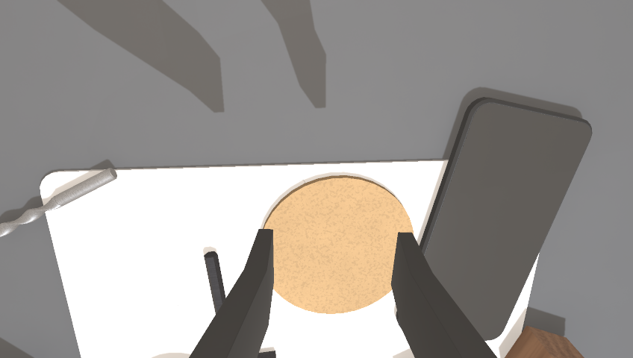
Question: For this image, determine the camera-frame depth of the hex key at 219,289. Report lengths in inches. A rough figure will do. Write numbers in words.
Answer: Ten inches

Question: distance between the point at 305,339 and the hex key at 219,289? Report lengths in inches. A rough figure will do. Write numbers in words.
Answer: Three inches

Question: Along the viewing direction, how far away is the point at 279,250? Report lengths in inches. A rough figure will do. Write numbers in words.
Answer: Ten inches

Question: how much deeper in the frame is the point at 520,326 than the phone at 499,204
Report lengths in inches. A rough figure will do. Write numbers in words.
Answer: Two inches

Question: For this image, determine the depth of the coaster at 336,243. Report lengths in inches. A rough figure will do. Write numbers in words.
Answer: Ten inches

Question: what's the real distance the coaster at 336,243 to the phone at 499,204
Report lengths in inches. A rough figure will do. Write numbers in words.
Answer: Four inches

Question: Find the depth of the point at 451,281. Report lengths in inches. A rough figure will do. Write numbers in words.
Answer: Ten inches

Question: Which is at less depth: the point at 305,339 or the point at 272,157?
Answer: The point at 272,157

